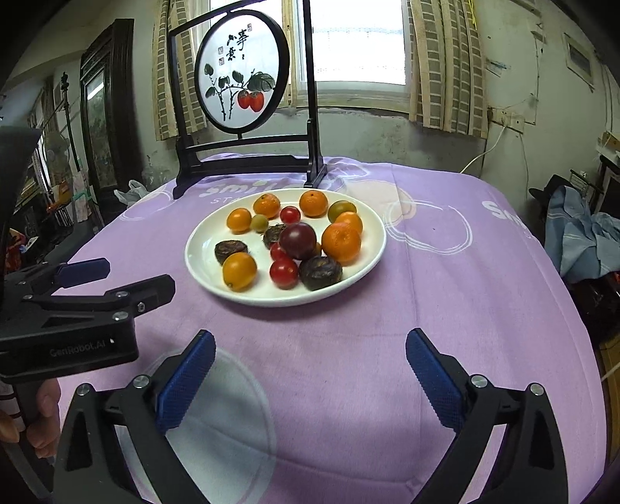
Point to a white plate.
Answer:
(202, 268)

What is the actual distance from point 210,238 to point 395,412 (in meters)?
0.31

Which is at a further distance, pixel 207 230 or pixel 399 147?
pixel 399 147

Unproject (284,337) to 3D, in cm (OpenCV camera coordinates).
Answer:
(-2.5, 6.8, 21.5)

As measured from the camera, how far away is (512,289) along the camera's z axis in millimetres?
220

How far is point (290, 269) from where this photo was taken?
24.3cm

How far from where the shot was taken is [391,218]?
1.141 ft

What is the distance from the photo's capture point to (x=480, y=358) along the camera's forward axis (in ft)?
0.55

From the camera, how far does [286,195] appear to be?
0.39 metres

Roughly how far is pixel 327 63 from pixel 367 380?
1224 mm

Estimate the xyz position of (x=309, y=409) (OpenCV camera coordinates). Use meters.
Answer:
(-0.001, 0.112, 0.159)

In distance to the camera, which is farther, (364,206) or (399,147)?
(399,147)

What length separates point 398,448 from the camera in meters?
0.13

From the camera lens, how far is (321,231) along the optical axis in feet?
1.11

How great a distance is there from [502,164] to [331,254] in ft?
3.69

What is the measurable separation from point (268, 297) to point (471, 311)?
0.22 metres

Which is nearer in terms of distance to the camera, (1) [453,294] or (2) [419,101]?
(1) [453,294]

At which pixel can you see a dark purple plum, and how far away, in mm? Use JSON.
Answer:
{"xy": [297, 240], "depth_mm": 240}

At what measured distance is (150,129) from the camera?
3.651 ft
